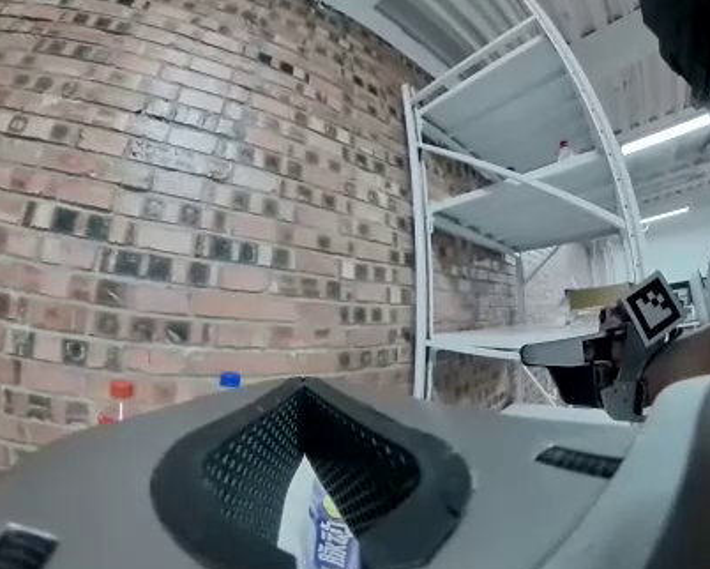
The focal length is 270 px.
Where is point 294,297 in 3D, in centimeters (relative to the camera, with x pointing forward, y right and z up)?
(64.6, -14.6, -3.4)

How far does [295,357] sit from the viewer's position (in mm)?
641

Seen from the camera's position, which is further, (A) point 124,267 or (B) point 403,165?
(B) point 403,165

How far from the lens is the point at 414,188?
2.993 ft

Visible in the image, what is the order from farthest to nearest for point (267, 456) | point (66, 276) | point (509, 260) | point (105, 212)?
1. point (509, 260)
2. point (105, 212)
3. point (66, 276)
4. point (267, 456)

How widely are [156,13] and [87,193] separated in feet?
1.956

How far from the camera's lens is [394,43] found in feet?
3.495

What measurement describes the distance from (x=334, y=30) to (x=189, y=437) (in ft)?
4.286

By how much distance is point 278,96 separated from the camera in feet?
2.089

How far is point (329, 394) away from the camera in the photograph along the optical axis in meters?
0.099

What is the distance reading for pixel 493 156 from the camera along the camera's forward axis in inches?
50.36

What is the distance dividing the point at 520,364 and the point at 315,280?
1392 mm

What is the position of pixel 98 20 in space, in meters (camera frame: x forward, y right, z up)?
(0.289, -0.658, 0.675)

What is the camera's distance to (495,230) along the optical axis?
1150mm

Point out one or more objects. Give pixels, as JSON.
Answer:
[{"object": "bottle label", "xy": [332, 546]}]

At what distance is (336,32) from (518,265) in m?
1.542

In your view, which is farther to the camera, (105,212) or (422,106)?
(422,106)

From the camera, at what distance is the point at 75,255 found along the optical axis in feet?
1.136
